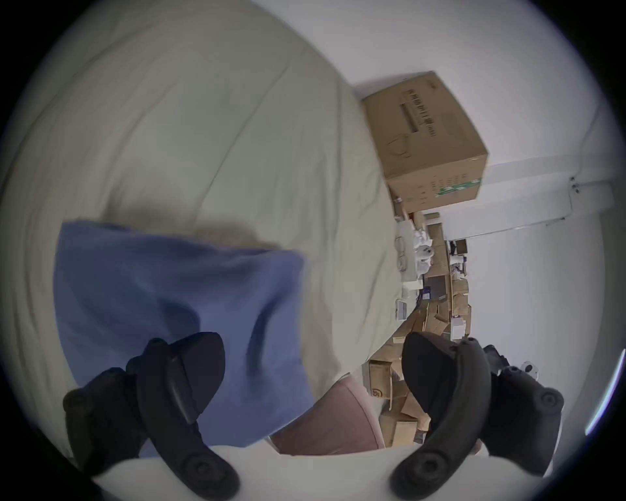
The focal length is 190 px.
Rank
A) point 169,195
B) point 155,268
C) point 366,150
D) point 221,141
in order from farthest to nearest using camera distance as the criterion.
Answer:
point 366,150, point 221,141, point 169,195, point 155,268

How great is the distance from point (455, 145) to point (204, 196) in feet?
2.842

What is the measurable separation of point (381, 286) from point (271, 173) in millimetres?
363

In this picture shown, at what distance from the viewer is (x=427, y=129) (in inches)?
23.83

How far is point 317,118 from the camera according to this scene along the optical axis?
14.01 inches

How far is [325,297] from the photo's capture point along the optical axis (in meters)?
0.266

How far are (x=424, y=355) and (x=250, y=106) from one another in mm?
338

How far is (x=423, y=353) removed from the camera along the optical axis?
0.224 feet

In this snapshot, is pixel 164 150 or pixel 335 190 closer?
pixel 164 150

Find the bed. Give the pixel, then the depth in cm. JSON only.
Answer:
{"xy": [203, 136], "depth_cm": 15.7}

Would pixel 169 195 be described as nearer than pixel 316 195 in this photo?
Yes

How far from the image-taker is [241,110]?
7.91 inches

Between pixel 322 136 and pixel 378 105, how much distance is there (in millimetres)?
771

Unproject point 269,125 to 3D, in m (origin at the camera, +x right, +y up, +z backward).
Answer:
(-0.067, 0.195, -0.238)

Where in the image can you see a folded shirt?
(176,305)

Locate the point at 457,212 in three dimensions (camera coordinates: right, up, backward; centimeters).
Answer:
(228.5, 62.0, -231.1)

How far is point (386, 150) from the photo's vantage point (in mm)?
741

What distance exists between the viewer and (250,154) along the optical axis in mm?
205

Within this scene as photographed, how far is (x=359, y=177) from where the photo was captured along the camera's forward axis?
1.486 feet
